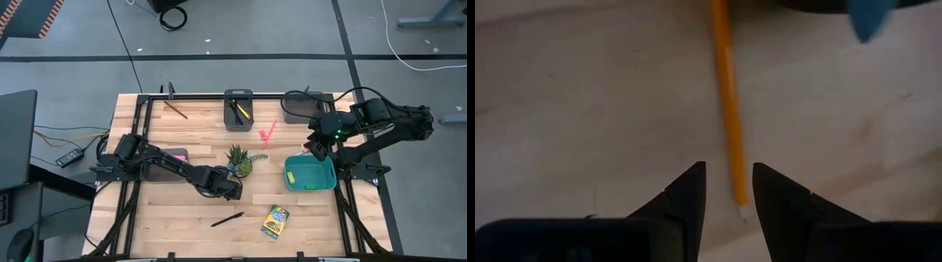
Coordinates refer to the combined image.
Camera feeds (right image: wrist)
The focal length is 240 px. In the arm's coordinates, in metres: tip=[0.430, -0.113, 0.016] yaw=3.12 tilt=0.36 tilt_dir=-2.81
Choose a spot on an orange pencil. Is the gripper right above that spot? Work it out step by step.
Orange pencil: pixel (727, 102)
Spot straight below the gripper: (715, 159)
Gap right in the picture ≈ 0.005 m
Gap up in the picture ≈ 0.032 m
Picture right, in the arm's axes = (cos(yaw), sin(yaw)) = (cos(3.12), sin(3.12)) = (-1.000, 0.022)
Picture up, in the arm's axes = (-sin(yaw), cos(yaw)) = (-0.022, -1.000)
Move = gap right × picture right + gap up × picture up = 0.005 × (-1.000, 0.022) + 0.032 × (-0.022, -1.000) = (-0.006, -0.032) m
New position = tip + move = (0.430, -0.113) + (-0.006, -0.032) = (0.424, -0.145) m
Distance to move = √((-0.006)² + (-0.032)²) = 0.033 m
Lined up (within 0.02 m)? 0.033 ≥ 0.02, so no
